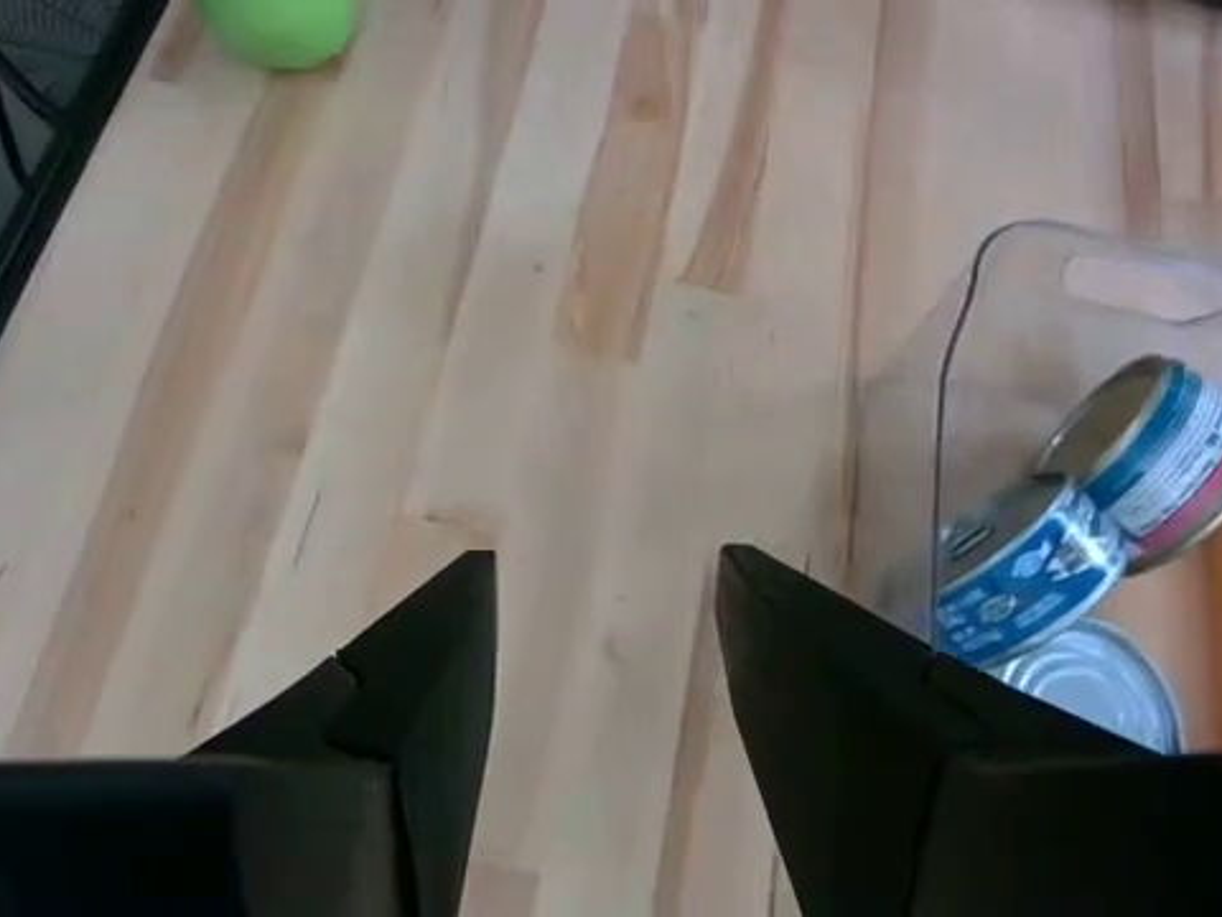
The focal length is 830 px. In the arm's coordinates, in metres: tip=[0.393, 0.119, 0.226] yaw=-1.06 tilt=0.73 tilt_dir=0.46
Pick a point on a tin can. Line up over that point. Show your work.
Tin can: pixel (1164, 444)
Going straight down, the gripper lands at: (543, 717)
Gap right in the image ≈ 0.225 m
Gap up in the image ≈ 0.093 m
Image right, in the arm's axes = (cos(yaw), sin(yaw)) = (cos(-1.06), sin(-1.06)) = (0.489, -0.872)
Image up, in the arm's axes = (-sin(yaw), cos(yaw)) = (0.872, 0.489)
Move = gap right × image right + gap up × image up = 0.225 × (0.489, -0.872) + 0.093 × (0.872, 0.489) = (0.191, -0.151) m
Target = tip + move = (0.393, 0.119) + (0.191, -0.151) = (0.584, -0.032) m
Length of the move = √(0.191² + (-0.151)²) = 0.243 m
Lined up to begin with (within 0.02 m)? 0.243 ≥ 0.02, so no
